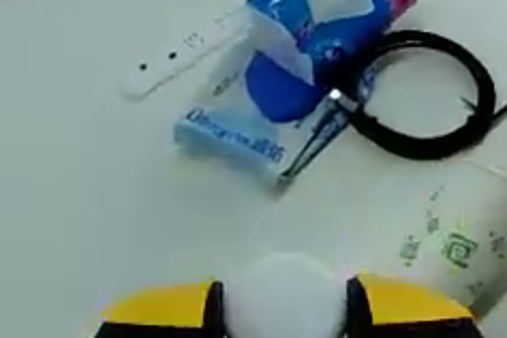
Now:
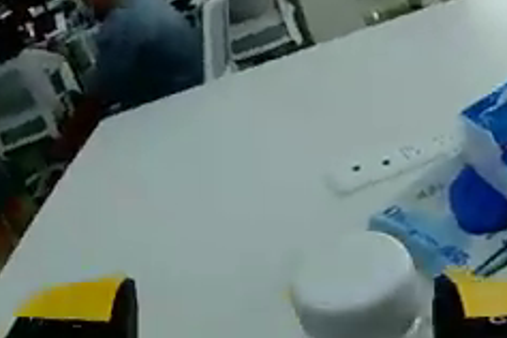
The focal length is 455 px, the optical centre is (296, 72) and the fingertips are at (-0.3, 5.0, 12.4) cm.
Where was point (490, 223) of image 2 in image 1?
[295, 109]
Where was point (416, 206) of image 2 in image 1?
[216, 104]
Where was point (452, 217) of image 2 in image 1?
[255, 108]
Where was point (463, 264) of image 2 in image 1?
[280, 159]
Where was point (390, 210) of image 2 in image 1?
[192, 113]
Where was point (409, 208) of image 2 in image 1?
[211, 108]
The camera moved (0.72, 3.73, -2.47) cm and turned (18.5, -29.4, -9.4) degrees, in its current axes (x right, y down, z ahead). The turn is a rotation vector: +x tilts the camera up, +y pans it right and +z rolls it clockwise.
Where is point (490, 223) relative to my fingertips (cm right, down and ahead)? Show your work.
Match in image 1: (295, 109)
Lens distortion: too large to triangulate
Estimated depth ≈ 32.1 cm
Right of the camera ≈ 15.3 cm
Down from the camera ≈ 11.9 cm
Offset = (right, down, depth) − fingertips = (15.3, 11.9, 32.1) − (-0.3, 5.0, 12.4) = (15.6, 6.9, 19.7) cm
Between the fingers? no
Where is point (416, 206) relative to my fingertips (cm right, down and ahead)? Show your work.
Match in image 1: (216, 104)
Lens distortion: too large to triangulate
Estimated depth ≈ 36.4 cm
Right of the camera ≈ 10.1 cm
Down from the camera ≈ 11.3 cm
Offset = (right, down, depth) − fingertips = (10.1, 11.3, 36.4) − (-0.3, 5.0, 12.4) = (10.4, 6.3, 24.0) cm
Between the fingers? no
